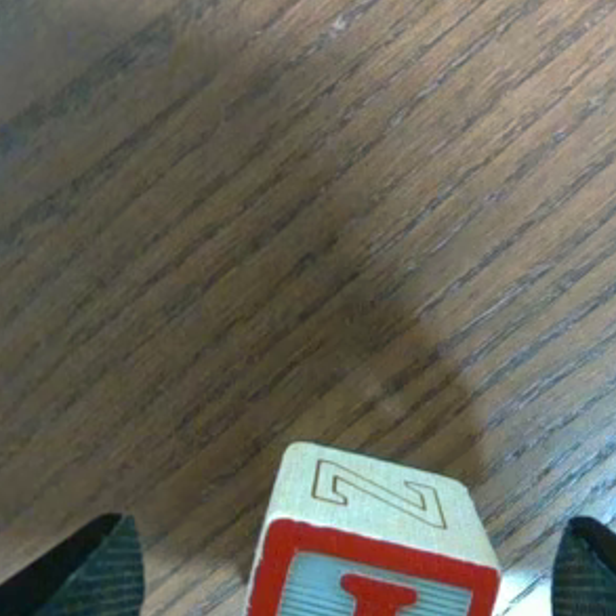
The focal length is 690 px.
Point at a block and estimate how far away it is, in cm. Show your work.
Pixel: (375, 568)
Edges: (254, 561), (487, 615)
Size in pixels = sqrt((487 - 254)**2 + (615 - 561)**2) = 239 px
Physical size ~ 2.9 cm
Distance = focal length * physical size / size in pixels = 690 * 2.9 / 239 = 8.4 cm
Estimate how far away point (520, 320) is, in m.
0.110
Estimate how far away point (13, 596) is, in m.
0.068
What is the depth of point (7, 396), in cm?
11.2
